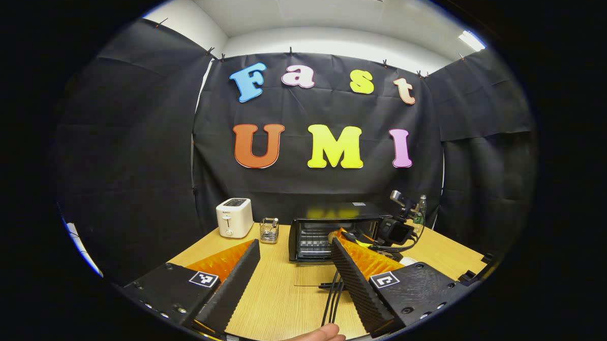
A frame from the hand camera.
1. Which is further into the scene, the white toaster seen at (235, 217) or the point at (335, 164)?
the point at (335, 164)
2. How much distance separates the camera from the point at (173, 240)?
approx. 0.635 metres
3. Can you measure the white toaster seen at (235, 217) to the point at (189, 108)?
approx. 0.804 metres
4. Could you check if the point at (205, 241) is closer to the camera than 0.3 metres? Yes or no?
no
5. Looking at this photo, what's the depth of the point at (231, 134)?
approx. 0.867 metres
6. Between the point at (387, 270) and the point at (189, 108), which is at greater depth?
the point at (189, 108)
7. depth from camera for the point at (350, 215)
approx. 0.455 metres
